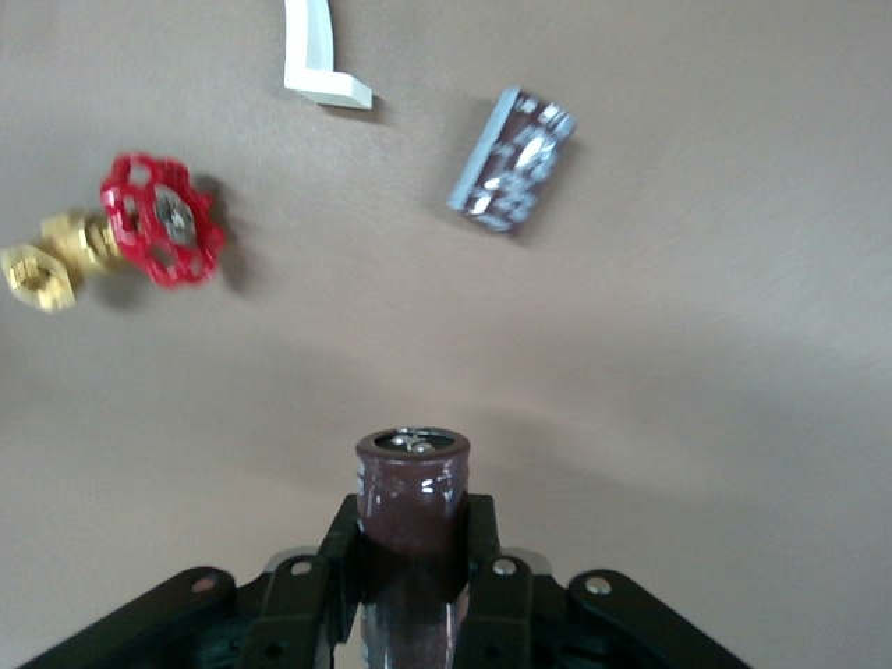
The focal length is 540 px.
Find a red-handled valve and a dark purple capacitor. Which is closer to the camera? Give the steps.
Red-handled valve: at (165, 233), depth ≈ 19.2 cm
Dark purple capacitor: at (413, 467), depth ≈ 12.7 cm
Depths: 12.7 < 19.2
Answer: dark purple capacitor
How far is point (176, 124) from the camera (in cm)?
22.2
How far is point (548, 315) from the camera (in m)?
0.223
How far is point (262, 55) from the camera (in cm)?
21.4
